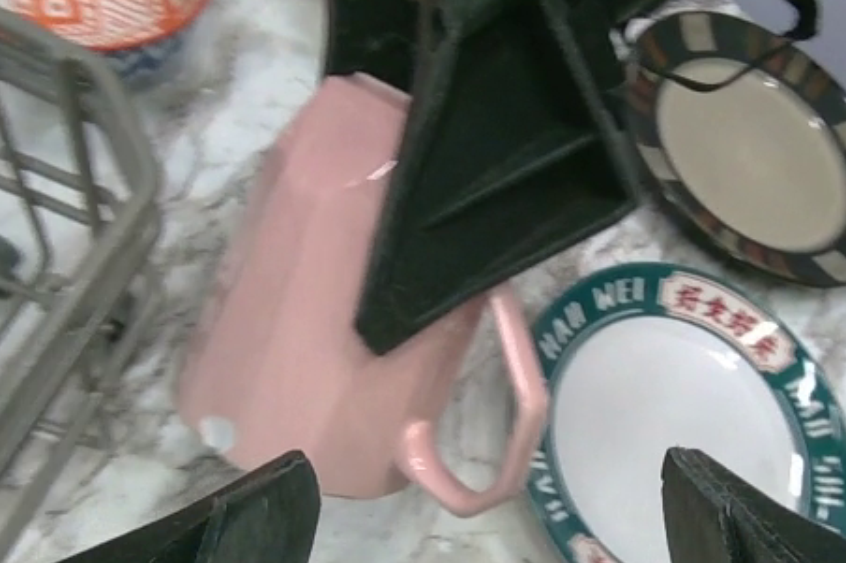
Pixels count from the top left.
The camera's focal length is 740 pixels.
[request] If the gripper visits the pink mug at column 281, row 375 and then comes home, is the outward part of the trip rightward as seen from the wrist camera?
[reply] no
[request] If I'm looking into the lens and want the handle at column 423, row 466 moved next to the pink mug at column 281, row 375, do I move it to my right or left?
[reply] right
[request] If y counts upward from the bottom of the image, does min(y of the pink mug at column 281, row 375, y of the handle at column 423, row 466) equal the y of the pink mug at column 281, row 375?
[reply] no
